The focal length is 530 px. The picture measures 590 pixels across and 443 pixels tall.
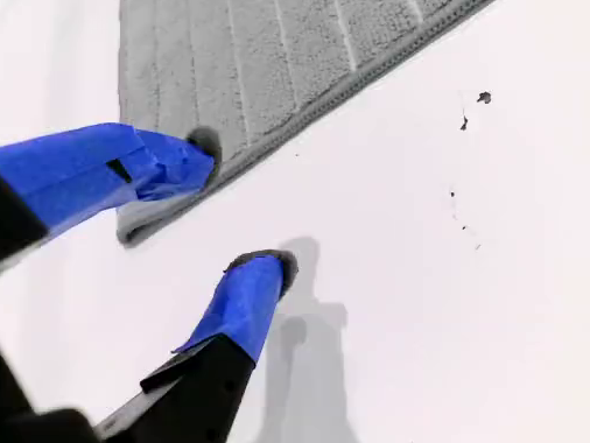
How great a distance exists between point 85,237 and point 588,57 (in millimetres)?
207

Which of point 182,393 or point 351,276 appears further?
point 351,276

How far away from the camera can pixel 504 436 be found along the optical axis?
0.370 feet

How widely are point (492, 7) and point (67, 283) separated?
0.661 ft

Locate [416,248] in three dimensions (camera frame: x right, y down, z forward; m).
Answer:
(0.032, 0.007, 0.138)

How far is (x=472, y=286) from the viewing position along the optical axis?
12.6 cm

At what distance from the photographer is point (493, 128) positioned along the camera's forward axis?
5.26 inches

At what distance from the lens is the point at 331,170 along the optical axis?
16.4 cm

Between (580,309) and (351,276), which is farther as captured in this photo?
(351,276)

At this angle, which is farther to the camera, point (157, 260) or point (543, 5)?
point (157, 260)

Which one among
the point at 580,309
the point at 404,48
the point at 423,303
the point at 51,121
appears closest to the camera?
the point at 580,309

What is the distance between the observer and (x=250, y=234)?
17.7 cm

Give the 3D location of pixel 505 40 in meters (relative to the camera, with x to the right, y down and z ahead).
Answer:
(0.057, -0.049, 0.139)

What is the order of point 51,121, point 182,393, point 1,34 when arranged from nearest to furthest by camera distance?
1. point 182,393
2. point 51,121
3. point 1,34

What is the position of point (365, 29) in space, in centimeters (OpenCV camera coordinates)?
(2.3, -6.3, 17.1)

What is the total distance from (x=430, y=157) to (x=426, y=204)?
1.4cm

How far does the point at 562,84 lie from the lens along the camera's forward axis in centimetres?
12.6

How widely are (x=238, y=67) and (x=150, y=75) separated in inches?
2.50

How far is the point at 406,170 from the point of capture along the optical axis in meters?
0.147

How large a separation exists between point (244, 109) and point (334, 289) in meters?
0.084

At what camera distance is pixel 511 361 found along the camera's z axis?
0.116 metres

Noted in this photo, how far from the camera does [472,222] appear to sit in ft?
0.427
